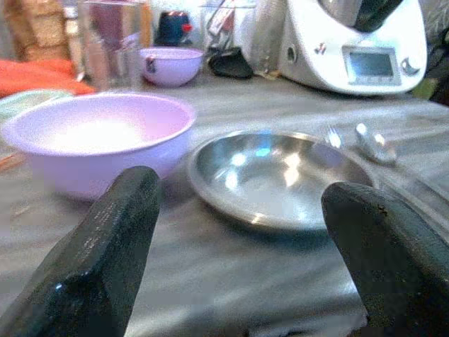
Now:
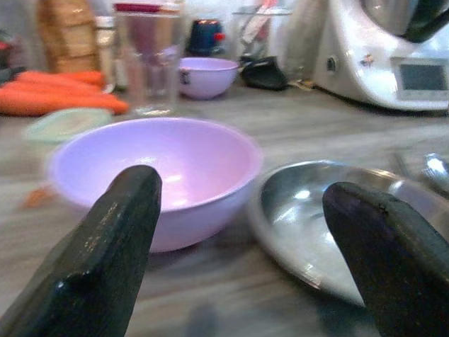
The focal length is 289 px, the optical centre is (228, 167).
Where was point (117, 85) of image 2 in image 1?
[86, 73]
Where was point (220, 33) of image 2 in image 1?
[188, 25]
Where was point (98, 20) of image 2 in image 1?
[66, 10]
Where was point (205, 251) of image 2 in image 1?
hidden
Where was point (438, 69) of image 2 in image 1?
[385, 57]
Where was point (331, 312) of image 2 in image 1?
[246, 240]
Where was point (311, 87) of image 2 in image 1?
[276, 76]
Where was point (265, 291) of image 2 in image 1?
[195, 228]
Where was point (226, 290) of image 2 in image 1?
[163, 228]
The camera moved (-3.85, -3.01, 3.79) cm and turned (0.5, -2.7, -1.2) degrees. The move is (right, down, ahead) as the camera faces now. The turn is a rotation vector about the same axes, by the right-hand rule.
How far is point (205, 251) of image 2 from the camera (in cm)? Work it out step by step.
Match in image 1: hidden, so can't triangulate
Depth: about 20.5 cm
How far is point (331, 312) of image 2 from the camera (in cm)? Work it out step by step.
Match in image 1: (246, 240)
Lens distortion: small
Corrected for the turn = (246, 240) rotated by (-0.5, 2.7, 1.2) degrees = (258, 243)
Parallax in x = 258 - 331 = -73 px
Pixels from centre = 258 - 228 = 30 px
Depth = (focal length * move right - pixels from centre * move ahead) / parallax = (289 * (-3.85) - 30 * 3.79) / (-73) = (-1112.65 - 113.7) / (-73) = -1226.35 / (-73) = 16.8 cm
